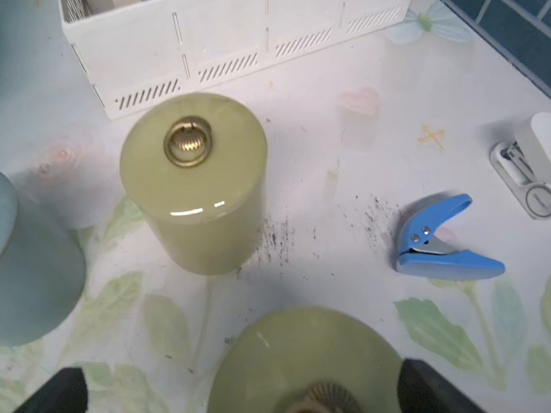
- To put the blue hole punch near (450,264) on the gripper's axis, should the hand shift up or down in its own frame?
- down
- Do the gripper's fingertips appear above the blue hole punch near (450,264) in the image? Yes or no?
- no
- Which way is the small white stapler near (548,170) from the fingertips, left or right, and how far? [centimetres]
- 21.6 cm right
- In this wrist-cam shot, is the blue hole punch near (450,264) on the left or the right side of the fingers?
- right
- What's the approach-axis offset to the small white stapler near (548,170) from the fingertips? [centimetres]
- 14.5 cm
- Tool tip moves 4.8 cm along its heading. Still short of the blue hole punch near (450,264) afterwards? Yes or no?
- yes
